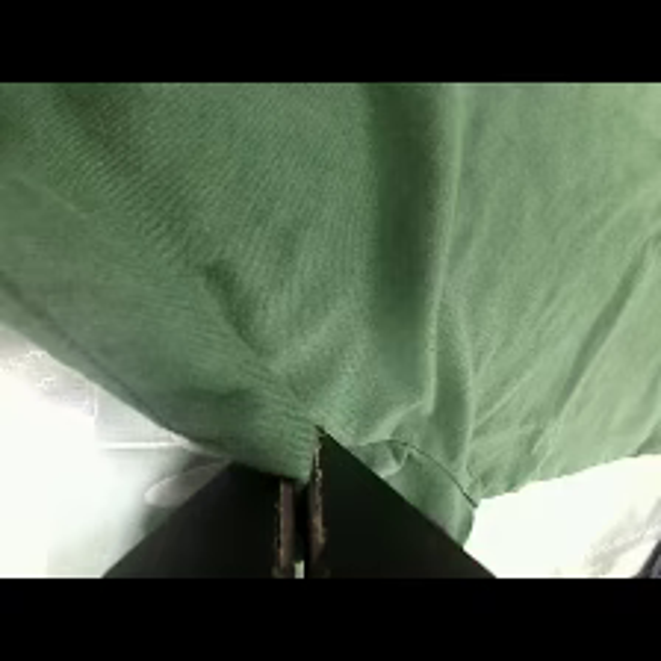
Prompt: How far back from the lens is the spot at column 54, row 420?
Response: Estimated at 16.3 cm.

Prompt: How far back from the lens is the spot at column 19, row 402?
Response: Estimated at 15.5 cm.

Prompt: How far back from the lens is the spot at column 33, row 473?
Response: Estimated at 16.7 cm.

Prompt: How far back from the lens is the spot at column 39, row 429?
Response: Estimated at 16.2 cm.

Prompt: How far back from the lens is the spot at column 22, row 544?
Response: Estimated at 17.5 cm.

